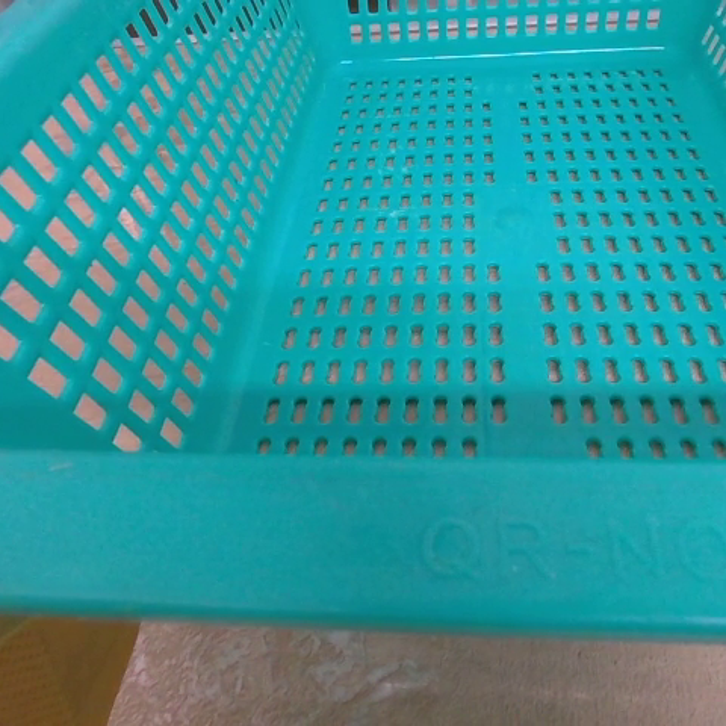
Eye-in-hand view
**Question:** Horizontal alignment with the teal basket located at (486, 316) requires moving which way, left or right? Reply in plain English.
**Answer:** Compared with the jaws, the teal basket located at (486, 316) is off to the right.

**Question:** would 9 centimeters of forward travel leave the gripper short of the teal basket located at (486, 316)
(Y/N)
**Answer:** Y.

